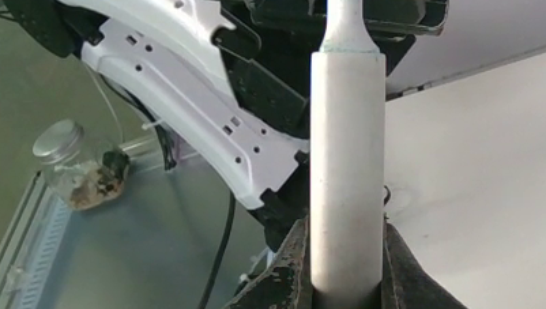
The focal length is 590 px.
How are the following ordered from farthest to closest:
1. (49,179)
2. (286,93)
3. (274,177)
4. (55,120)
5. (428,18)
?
1. (55,120)
2. (49,179)
3. (274,177)
4. (286,93)
5. (428,18)

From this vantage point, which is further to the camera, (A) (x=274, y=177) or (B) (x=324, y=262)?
(A) (x=274, y=177)

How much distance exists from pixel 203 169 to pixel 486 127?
0.392 metres

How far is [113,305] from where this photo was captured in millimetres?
737

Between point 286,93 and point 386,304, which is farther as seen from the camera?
point 286,93

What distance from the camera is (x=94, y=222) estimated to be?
34.36 inches

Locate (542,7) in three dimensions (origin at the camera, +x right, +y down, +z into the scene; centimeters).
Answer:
(35.0, -19.2, 72.4)

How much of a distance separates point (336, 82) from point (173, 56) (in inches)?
16.24

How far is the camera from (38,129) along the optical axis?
3.345 feet

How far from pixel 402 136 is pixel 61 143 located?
46.0 centimetres

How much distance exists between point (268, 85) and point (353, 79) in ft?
0.707

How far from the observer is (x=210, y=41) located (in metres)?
0.331

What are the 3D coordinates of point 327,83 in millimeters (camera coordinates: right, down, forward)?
(9, -11, 95)

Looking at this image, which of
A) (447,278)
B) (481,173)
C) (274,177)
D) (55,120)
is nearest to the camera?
(274,177)

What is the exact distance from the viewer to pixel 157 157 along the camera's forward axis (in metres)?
0.911

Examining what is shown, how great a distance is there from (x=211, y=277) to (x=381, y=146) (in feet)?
2.017

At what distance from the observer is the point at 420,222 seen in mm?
609

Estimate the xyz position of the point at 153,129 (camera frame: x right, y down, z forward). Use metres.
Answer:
(-0.176, -0.037, 0.921)

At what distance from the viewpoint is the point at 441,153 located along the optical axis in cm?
66.2

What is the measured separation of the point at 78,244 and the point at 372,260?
81.4 cm

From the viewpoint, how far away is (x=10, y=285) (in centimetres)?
85.3

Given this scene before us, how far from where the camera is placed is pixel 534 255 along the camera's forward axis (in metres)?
0.521

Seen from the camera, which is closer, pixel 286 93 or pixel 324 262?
pixel 324 262
